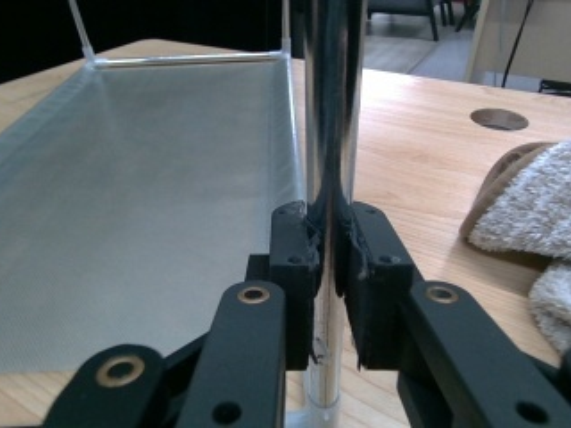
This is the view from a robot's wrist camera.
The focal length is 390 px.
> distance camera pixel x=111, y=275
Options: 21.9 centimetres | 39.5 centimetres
21.9 centimetres
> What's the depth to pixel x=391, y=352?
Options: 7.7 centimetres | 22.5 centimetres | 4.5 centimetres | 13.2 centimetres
7.7 centimetres
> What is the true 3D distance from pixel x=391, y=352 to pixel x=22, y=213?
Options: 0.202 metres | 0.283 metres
0.283 metres
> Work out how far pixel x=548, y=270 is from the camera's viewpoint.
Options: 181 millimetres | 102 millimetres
181 millimetres
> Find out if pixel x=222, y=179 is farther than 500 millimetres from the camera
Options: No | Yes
No
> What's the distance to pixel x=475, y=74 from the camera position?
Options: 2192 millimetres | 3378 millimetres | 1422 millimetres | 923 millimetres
1422 millimetres
